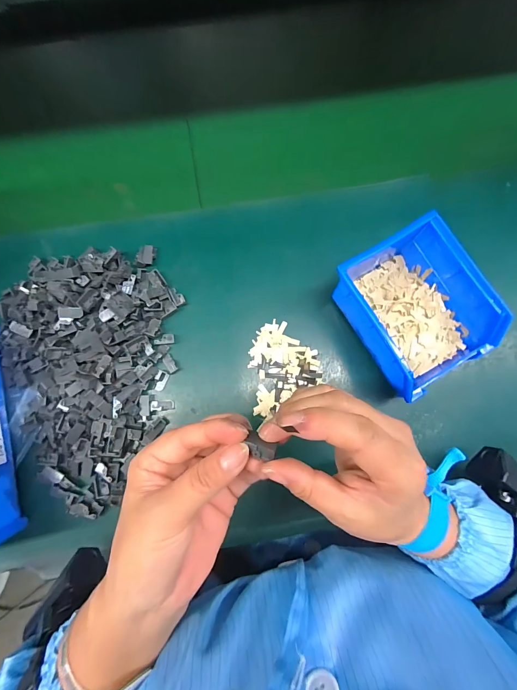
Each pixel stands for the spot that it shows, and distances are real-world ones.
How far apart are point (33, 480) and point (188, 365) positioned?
7.47 inches

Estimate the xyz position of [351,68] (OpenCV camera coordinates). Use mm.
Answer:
(227, -675, 765)

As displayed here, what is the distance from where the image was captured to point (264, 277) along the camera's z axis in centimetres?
33.7

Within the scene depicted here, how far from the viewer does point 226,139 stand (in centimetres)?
39.8

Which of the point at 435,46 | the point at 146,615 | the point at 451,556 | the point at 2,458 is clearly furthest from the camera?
the point at 435,46

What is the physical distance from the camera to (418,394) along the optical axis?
28.2cm

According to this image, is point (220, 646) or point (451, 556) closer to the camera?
point (220, 646)

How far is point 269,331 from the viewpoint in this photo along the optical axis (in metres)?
0.328

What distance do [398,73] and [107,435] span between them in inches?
38.60

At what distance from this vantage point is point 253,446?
0.550ft

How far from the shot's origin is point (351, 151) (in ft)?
1.324

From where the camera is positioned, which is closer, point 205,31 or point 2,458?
point 2,458

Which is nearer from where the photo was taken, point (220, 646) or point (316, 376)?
point (220, 646)

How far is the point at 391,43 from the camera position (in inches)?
28.01

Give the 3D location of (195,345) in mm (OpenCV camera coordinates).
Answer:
(-69, 1, 333)

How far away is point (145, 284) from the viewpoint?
0.332 metres

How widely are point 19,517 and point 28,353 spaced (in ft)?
0.512

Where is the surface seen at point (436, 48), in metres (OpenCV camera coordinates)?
(0.388, -0.646, 0.681)

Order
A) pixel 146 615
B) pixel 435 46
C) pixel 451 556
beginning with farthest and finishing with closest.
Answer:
pixel 435 46
pixel 451 556
pixel 146 615

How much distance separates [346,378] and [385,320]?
7.1 cm

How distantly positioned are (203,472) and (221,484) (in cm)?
1.1

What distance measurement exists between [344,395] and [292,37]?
941mm

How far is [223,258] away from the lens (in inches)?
13.69
